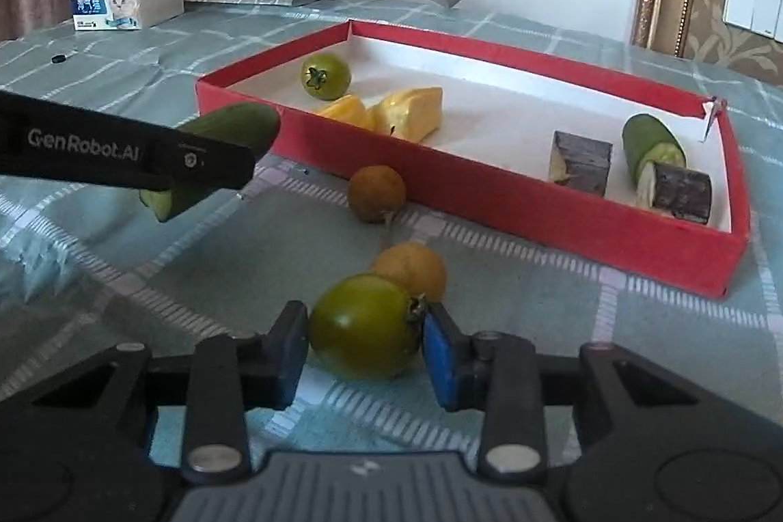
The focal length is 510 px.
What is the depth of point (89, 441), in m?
0.05
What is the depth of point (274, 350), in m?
0.10
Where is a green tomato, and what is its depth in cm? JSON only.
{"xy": [364, 325], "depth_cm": 12.7}
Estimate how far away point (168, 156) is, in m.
0.14
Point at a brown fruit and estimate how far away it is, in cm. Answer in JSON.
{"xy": [376, 194], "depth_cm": 23.2}
